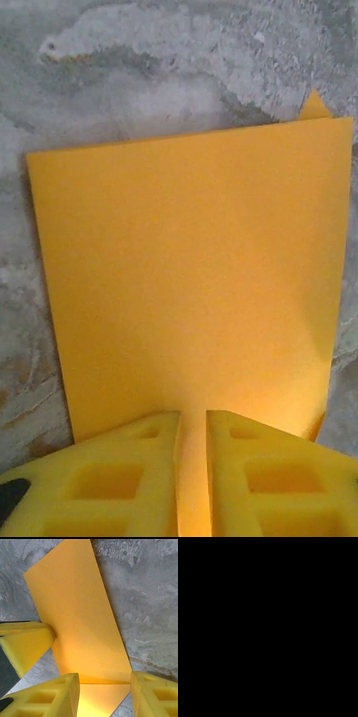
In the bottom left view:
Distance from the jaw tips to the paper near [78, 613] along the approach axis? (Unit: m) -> 0.040
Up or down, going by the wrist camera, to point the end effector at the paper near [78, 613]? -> up
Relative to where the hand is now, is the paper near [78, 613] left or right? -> left
